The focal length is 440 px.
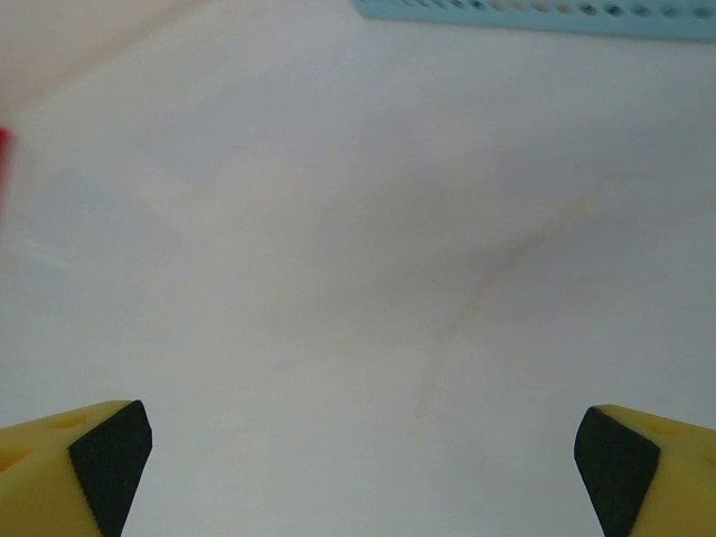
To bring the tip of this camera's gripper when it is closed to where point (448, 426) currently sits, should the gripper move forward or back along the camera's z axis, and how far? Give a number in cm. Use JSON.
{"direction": "forward", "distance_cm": 14.8}

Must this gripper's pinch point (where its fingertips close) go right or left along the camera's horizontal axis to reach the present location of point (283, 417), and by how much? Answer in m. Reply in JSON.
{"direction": "left", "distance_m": 0.048}

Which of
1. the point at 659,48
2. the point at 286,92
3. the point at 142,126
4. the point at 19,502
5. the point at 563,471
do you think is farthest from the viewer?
the point at 142,126

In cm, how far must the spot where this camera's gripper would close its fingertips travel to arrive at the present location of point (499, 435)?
16.4

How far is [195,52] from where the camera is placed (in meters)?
0.484

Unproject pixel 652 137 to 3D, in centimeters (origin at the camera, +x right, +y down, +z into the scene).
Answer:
(17.1, -7.6, 25.1)

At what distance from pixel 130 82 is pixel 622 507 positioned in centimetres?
60.4

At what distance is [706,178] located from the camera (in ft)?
0.763

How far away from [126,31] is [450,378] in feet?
1.837

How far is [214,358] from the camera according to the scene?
0.324 metres

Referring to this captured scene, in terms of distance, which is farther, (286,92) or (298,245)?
(286,92)

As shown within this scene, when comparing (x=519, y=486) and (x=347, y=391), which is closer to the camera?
(x=519, y=486)

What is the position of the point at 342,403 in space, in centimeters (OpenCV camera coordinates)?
(-0.8, 8.3, 27.2)

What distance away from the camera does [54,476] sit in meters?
0.068

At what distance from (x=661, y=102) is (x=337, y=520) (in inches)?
12.09

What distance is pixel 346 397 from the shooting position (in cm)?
27.2

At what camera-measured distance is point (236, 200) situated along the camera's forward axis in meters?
0.374

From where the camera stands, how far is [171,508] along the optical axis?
0.294 m

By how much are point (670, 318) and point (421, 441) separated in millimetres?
143

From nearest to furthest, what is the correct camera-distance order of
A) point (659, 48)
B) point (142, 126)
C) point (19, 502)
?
point (19, 502)
point (659, 48)
point (142, 126)

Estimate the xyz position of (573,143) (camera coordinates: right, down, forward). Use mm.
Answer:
(134, -77, 269)

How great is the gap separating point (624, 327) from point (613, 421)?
0.168m

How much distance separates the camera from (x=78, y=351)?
388mm

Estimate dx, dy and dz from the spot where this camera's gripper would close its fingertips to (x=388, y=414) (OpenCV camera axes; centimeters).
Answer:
(1.8, 5.2, 16.3)

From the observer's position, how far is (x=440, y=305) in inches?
10.56

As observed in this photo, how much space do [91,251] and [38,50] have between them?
1.005 feet
